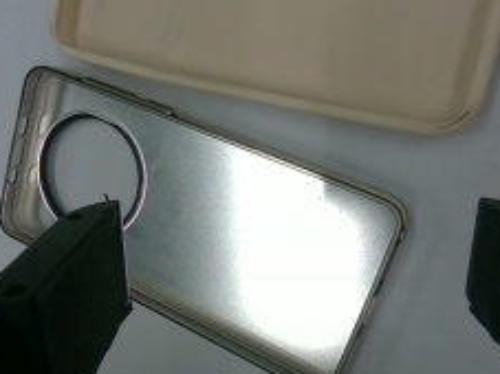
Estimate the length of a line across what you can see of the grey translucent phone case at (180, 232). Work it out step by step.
Real size ~ 8.1 cm
Edge pixels: (148, 307), (223, 135)
Size in the image = sqrt((223 - 148)**2 + (307 - 135)**2) = 188 px
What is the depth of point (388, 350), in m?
0.171
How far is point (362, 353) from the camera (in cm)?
17.4
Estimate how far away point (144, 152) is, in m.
0.199
